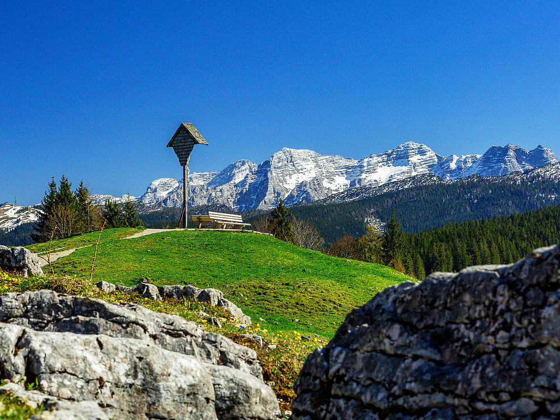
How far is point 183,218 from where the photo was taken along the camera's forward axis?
134 feet

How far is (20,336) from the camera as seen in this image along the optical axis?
20.9 feet

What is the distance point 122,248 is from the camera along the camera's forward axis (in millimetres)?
30632

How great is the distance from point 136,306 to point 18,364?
149 inches

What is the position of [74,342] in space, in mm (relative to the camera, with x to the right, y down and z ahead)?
(-3300, 2136, 6478)

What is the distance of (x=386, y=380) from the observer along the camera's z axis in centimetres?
546

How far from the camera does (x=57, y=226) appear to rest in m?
56.9

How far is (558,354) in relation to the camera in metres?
4.30

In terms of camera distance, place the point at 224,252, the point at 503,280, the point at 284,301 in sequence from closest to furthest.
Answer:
the point at 503,280
the point at 284,301
the point at 224,252

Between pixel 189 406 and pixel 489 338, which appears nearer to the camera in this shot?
pixel 489 338

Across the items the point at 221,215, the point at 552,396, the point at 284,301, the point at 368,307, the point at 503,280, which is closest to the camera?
the point at 552,396

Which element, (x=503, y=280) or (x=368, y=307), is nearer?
(x=503, y=280)

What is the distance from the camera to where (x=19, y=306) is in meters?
8.42

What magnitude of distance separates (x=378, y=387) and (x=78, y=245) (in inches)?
1253

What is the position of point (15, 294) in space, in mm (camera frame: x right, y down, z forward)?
(-5719, 1824, 8742)

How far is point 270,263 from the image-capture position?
29.4 metres

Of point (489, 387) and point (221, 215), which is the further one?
point (221, 215)

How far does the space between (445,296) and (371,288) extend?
22459 mm

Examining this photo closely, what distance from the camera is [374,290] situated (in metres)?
26.8

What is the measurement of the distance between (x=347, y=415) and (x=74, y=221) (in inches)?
2623

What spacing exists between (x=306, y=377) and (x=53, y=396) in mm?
3752

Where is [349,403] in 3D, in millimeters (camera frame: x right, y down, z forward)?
(1000, 2766, 5724)

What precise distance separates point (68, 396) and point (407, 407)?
4.79 m
